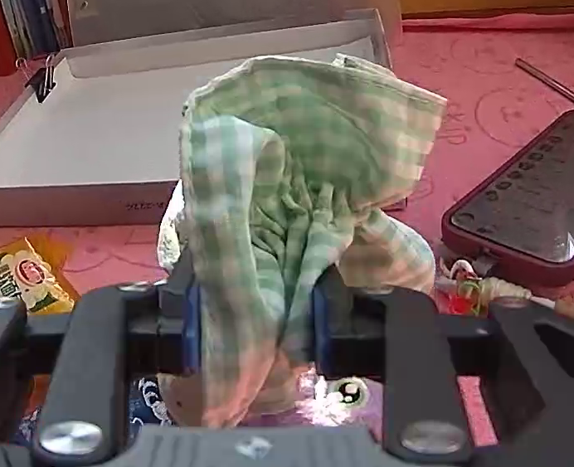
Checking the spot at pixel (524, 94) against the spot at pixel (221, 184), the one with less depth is the spot at pixel (221, 184).
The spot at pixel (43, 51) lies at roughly 24 inches from the camera.
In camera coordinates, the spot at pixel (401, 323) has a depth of 4 inches.
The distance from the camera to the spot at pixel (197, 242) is 5 inches.
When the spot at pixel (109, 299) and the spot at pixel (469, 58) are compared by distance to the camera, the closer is the spot at pixel (109, 299).
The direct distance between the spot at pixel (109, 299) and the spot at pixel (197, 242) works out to 1 inch.
